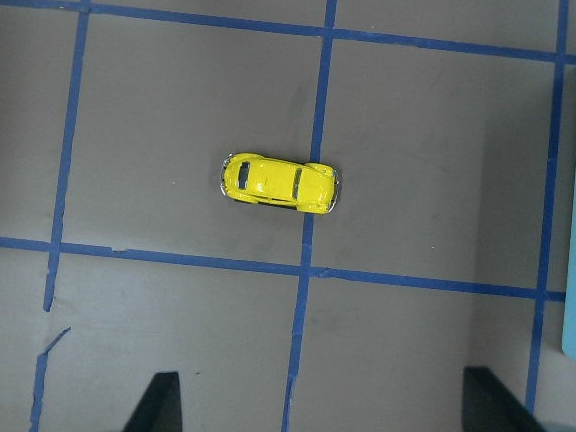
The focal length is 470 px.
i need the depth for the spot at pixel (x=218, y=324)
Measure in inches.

Approx. 18.1 inches

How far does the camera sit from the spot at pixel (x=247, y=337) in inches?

Approx. 18.1 inches

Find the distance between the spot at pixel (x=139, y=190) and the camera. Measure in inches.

Approx. 18.0 inches

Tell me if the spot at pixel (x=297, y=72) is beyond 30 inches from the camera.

No

